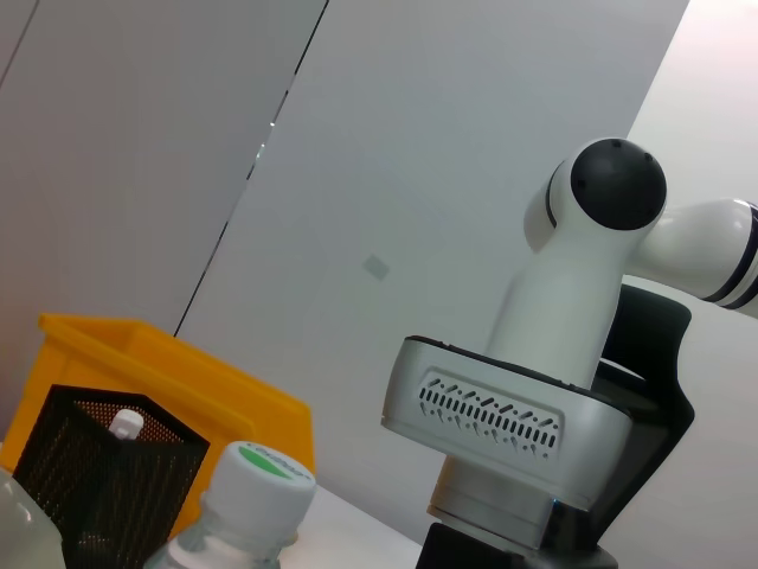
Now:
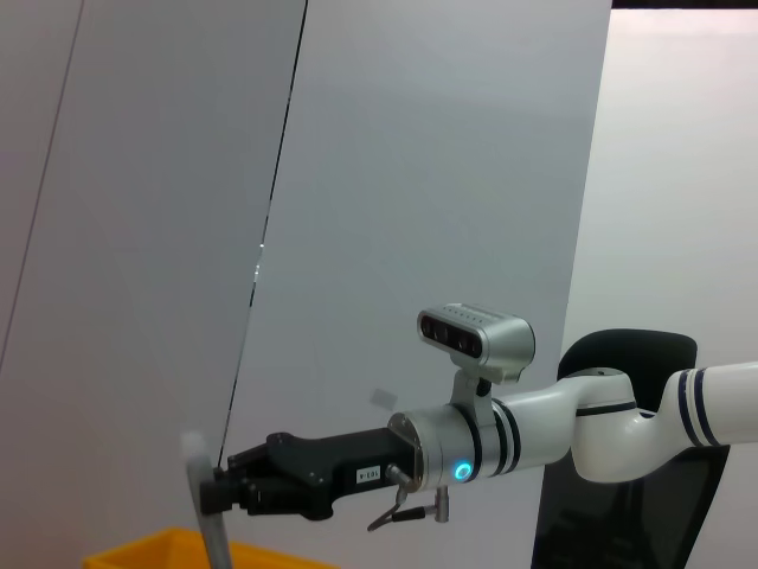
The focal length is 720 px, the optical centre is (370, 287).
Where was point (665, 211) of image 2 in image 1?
[699, 184]
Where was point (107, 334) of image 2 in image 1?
[114, 104]
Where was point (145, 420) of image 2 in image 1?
[134, 211]
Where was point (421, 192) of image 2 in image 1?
[472, 63]
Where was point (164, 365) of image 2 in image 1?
[165, 162]
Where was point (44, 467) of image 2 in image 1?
[21, 217]
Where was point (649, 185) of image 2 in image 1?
[692, 153]
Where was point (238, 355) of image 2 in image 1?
[242, 184]
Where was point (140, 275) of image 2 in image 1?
[162, 54]
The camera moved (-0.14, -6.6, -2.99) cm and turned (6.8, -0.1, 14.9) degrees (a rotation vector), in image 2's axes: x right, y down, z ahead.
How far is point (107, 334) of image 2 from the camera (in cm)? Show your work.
In image 1: (114, 104)
Lens distortion: small
Corrected for the turn = (114, 104) rotated by (-6.8, 0.1, -14.9) degrees = (93, 262)
Parallax in y = 262 − 334 = -72 px
Pixels from centre = 262 − 287 = -25 px
Depth = (focal length × move down − pixels from centre × move ahead) ÷ parallax = (720 × (-6.6) − (-25) × (-2.99)) ÷ (-72) = (-4752 − 74.75) ÷ (-72) = -4826.75 ÷ (-72) = 67.0 cm
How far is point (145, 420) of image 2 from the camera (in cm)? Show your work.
In image 1: (134, 211)
Lens distortion: small
Corrected for the turn = (134, 211) rotated by (-6.8, 0.1, -14.9) degrees = (135, 359)
Parallax in y = 359 − 420 = -61 px
Pixels from centre = 359 − 287 = 72 px
Depth = (focal length × move down − pixels from centre × move ahead) ÷ parallax = (720 × (-6.6) − 72 × (-2.99)) ÷ (-61) = (-4752 − (-215.28)) ÷ (-61) = -4536.72 ÷ (-61) = 74.4 cm
